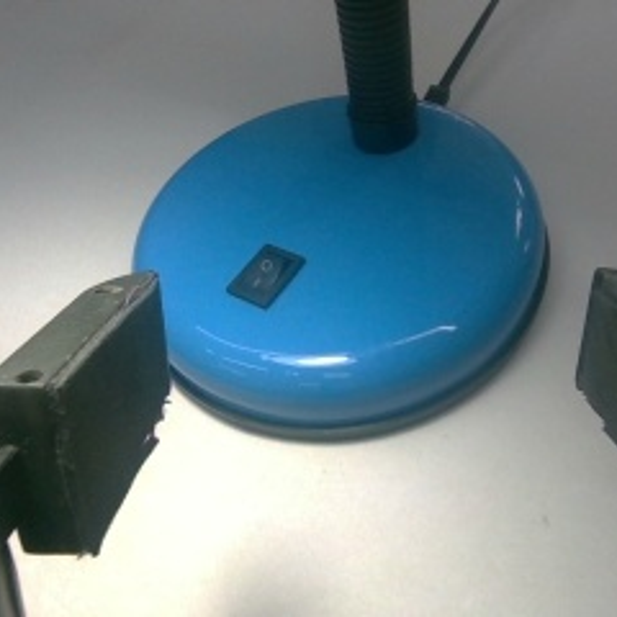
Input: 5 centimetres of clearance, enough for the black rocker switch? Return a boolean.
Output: True
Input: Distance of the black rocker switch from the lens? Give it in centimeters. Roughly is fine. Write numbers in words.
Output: Seventeen centimetres.
